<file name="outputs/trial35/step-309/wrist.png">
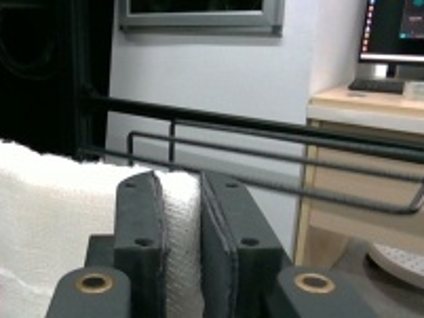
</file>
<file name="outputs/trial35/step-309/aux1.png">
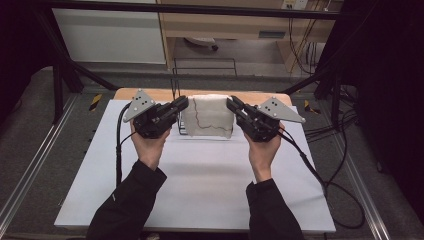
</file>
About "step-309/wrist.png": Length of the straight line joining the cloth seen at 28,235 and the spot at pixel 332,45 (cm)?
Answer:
148
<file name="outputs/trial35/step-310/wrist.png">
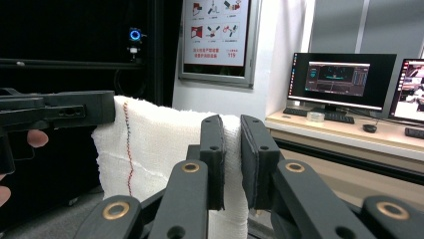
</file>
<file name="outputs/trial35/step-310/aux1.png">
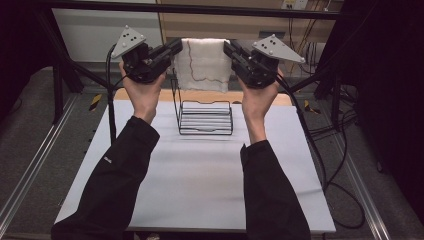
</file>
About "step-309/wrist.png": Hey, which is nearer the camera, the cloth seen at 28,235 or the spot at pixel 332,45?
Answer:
cloth seen at 28,235
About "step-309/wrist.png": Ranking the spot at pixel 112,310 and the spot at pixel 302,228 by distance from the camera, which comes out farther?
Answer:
spot at pixel 302,228
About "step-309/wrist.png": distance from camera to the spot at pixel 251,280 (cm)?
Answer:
8
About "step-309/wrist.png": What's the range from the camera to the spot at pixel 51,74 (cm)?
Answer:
158
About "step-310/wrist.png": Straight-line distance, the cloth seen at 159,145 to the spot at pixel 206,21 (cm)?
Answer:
151
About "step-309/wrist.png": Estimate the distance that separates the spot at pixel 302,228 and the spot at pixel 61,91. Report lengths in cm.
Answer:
93
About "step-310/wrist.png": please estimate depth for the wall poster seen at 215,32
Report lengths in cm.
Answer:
148
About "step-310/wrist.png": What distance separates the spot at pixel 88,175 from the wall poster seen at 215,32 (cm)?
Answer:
140
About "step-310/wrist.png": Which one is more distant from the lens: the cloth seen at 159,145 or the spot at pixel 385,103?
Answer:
spot at pixel 385,103
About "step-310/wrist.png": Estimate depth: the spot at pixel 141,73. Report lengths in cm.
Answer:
155
